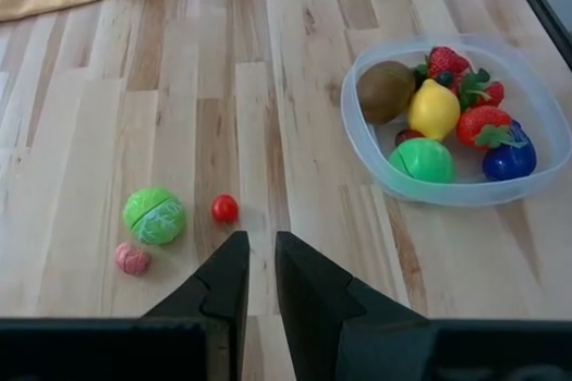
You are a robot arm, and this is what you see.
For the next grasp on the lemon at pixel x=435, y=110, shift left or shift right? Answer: Right.
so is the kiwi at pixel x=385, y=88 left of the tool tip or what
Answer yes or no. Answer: No.
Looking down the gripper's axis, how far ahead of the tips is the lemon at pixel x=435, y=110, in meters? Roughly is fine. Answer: 0.21 meters.
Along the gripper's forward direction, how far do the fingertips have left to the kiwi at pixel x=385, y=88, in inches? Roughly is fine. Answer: 9 inches.
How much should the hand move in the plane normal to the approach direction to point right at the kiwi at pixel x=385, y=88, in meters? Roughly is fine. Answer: 0.12 meters right, 0.03 meters up.
